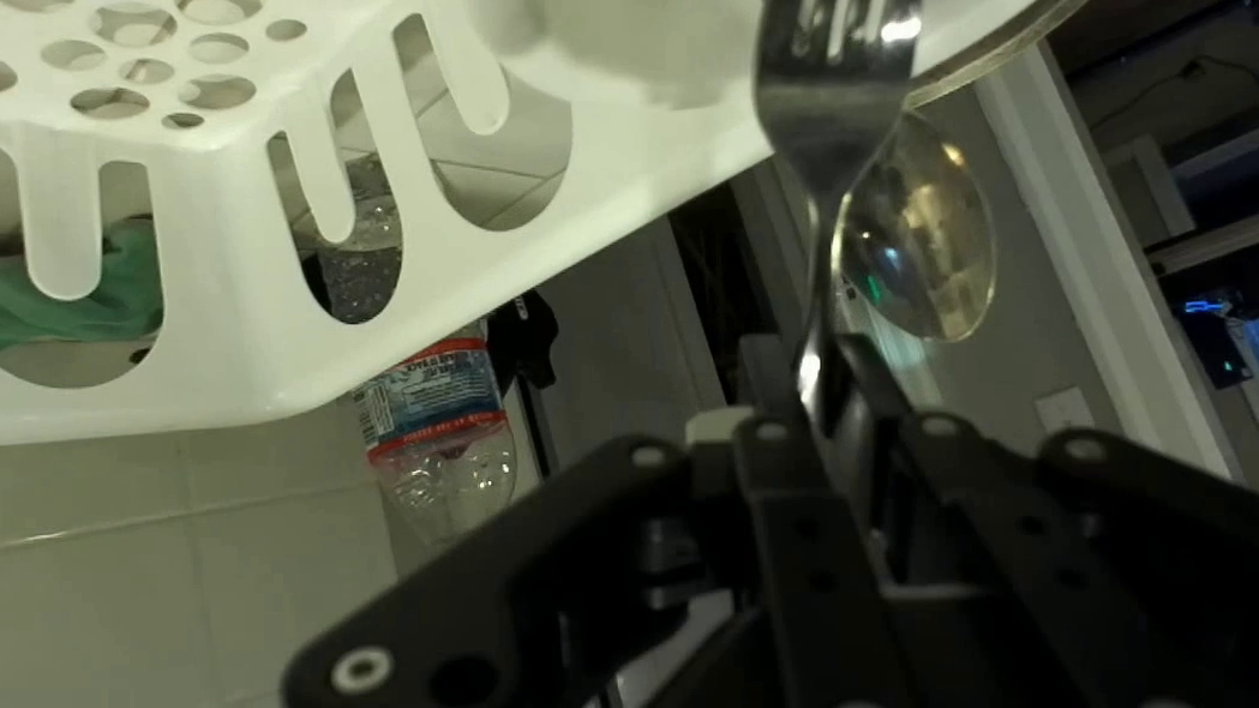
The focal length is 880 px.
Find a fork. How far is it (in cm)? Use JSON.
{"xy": [832, 94], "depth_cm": 14.7}
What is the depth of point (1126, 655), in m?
0.076
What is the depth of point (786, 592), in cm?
8.6
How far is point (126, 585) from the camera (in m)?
0.492
